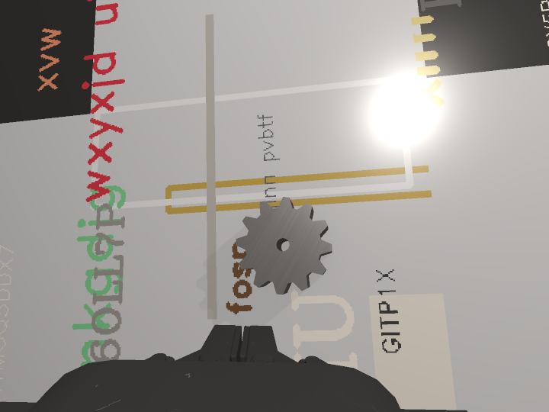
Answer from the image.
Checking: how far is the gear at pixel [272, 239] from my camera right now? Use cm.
18.9 cm
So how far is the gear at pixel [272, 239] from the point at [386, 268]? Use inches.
2.4 in
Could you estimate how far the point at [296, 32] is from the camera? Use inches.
9.0 in
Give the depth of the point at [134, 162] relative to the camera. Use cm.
22.9 cm
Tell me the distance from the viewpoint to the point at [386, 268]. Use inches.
7.7 in
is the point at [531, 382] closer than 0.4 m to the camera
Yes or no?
yes
